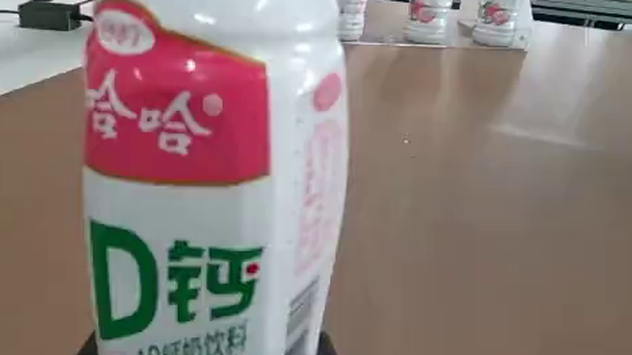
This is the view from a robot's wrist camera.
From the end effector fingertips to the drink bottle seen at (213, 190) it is 0.090 metres.
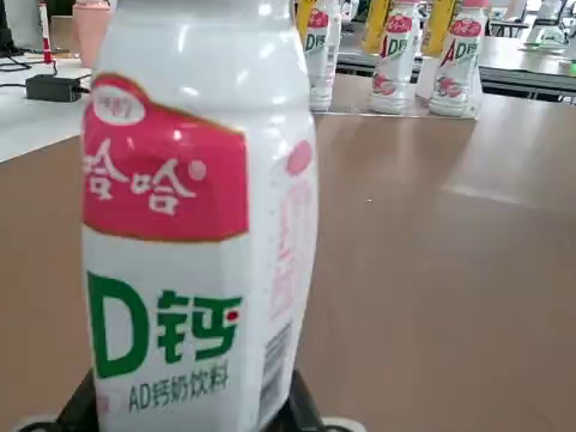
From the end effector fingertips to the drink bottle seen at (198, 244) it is 0.090 metres.
